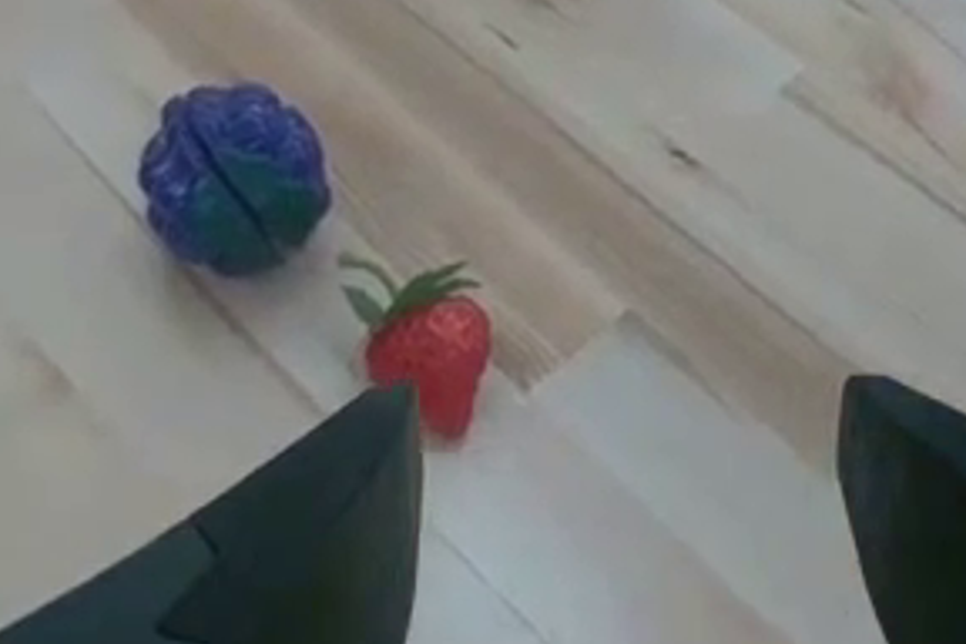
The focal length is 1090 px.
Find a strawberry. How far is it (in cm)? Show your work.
Position in the image: (427, 347)
Edge pixels: (367, 347), (491, 347)
Apparent size = 491 - 367 = 124 px
True size ≈ 3.2 cm
Depth = focal length · true size / apparent size = 1090 · 3.2 / 124 = 28.1 cm
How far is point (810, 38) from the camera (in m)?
0.410
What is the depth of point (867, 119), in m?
0.387
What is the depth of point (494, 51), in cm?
37.9
